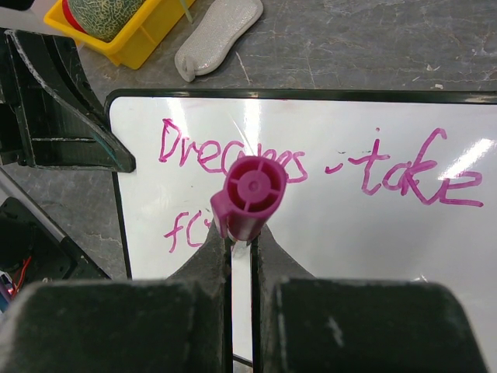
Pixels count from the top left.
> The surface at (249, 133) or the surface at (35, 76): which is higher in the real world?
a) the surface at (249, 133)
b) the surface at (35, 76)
b
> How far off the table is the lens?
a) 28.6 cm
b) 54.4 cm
a
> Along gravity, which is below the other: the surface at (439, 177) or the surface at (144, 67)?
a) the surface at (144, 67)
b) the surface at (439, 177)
a
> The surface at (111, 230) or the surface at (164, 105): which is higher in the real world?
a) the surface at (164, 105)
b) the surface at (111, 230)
a
